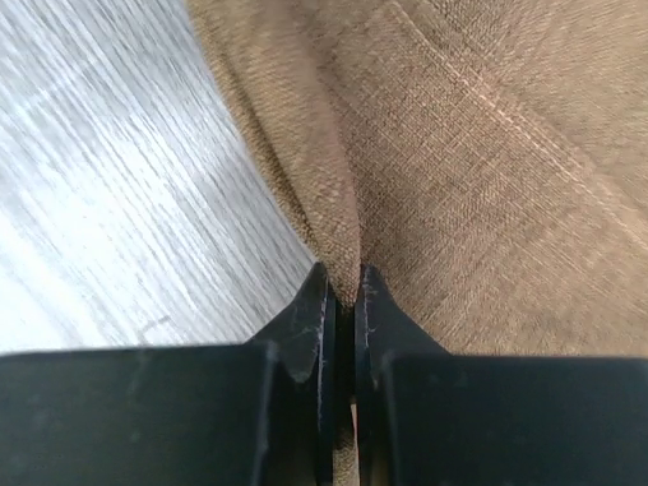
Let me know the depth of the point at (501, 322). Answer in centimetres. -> 15.1 centimetres.
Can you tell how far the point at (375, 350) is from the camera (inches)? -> 3.3 inches.
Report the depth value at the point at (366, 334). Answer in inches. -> 3.6 inches.
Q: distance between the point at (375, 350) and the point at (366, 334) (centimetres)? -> 0.7 centimetres.
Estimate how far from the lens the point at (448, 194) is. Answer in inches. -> 5.5 inches.
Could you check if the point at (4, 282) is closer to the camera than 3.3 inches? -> Nope.
